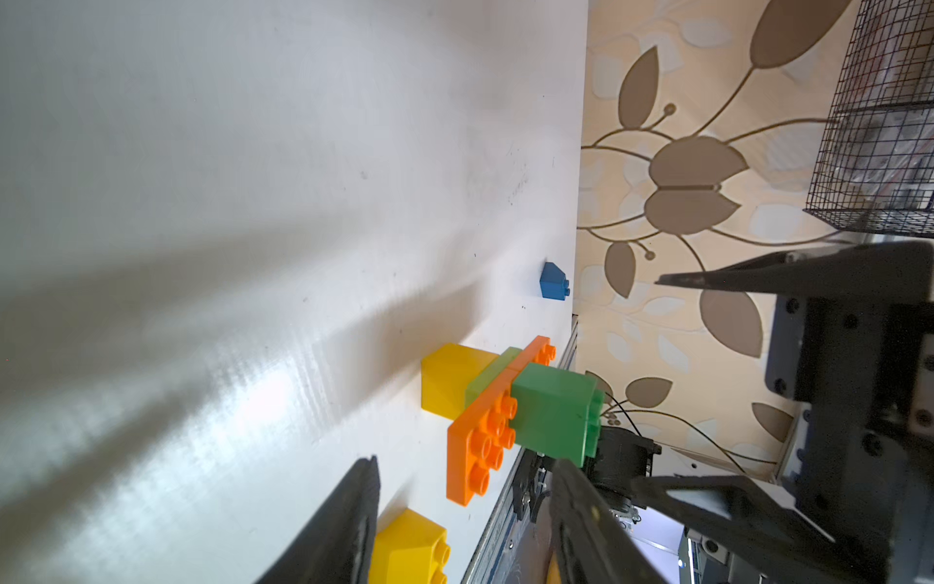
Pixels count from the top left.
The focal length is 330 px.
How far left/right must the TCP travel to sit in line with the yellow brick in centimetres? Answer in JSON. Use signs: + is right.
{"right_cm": -3.0}
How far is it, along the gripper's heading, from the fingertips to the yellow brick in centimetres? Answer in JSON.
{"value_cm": 3.3}
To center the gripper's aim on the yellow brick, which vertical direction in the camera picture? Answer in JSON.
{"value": "down"}
